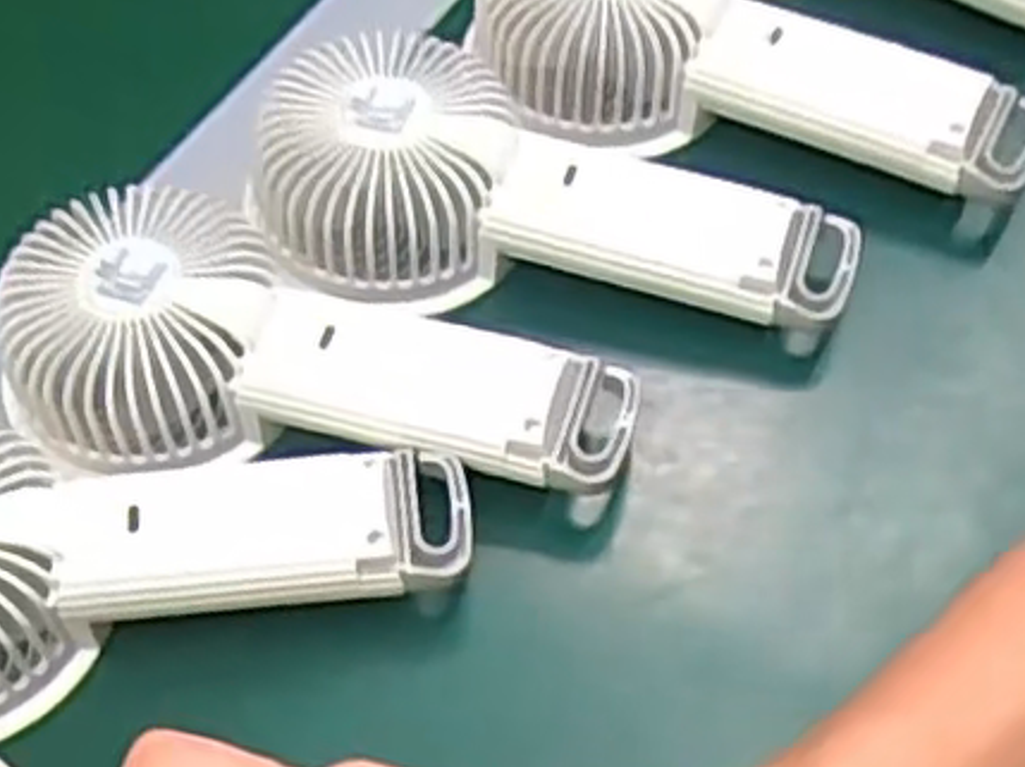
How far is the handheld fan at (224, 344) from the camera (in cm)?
39.5
